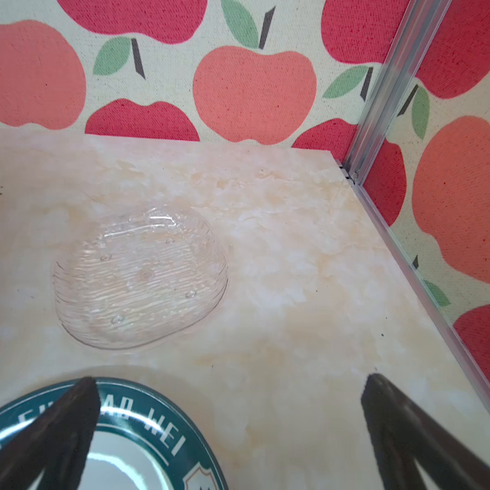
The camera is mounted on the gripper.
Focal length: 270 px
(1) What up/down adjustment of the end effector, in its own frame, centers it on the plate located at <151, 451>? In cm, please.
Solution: down 9.8 cm
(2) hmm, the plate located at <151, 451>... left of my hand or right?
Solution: left
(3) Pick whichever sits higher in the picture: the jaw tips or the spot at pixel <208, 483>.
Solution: the jaw tips
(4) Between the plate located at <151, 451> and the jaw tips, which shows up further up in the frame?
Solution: the jaw tips
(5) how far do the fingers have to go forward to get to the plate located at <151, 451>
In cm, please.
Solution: 3.2 cm
